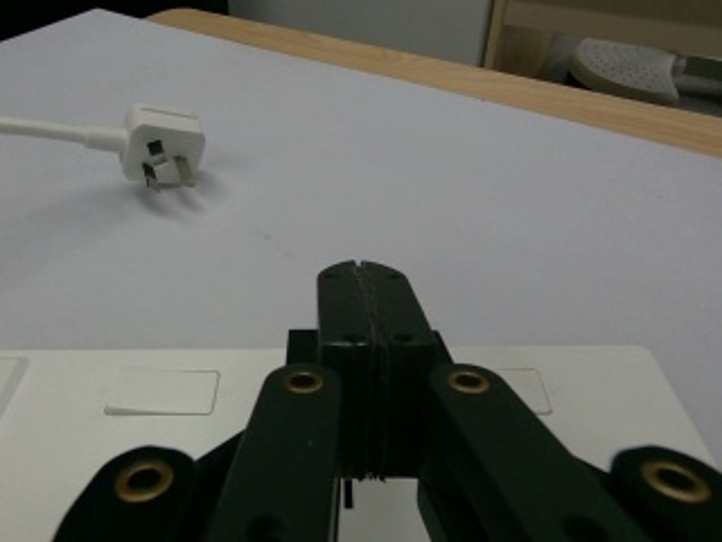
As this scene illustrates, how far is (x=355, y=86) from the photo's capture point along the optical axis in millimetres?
327

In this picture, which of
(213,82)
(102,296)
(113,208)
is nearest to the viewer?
(102,296)

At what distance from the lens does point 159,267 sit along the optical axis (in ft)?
0.658

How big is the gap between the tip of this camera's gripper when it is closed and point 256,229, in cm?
11.8

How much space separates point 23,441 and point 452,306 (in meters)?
0.142

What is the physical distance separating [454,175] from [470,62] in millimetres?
1215

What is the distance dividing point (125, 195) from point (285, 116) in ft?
0.359

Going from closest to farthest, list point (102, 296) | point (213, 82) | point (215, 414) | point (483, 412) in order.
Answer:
point (483, 412)
point (215, 414)
point (102, 296)
point (213, 82)

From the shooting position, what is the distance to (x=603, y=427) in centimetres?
12.6

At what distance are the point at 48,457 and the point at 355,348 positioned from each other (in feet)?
0.309

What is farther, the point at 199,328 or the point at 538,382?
the point at 199,328

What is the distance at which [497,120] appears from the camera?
29.1 cm

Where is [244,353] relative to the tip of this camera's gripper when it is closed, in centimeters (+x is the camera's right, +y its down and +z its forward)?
(-3.2, 1.7, 2.7)

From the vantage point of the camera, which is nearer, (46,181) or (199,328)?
(199,328)

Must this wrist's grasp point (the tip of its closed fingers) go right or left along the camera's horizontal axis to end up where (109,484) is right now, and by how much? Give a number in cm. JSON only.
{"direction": "left", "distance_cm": 2.6}

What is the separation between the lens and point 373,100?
312mm

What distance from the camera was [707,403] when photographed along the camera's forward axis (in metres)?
0.160

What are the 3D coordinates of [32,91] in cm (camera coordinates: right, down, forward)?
(-23.7, -13.0, 33.2)

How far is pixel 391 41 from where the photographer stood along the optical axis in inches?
54.12

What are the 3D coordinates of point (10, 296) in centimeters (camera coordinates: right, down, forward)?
(-14.4, 1.1, 18.7)

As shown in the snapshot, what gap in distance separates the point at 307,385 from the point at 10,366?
11.4 cm

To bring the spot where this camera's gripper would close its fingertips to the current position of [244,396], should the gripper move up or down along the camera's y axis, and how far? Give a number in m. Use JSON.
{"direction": "down", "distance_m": 0.027}

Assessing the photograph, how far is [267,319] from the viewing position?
181 mm

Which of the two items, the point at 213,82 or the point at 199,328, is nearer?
the point at 199,328

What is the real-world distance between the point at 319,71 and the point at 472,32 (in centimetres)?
108.8

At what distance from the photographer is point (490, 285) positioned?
0.642 feet

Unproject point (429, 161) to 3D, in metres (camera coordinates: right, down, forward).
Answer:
(0.035, -0.057, 0.260)
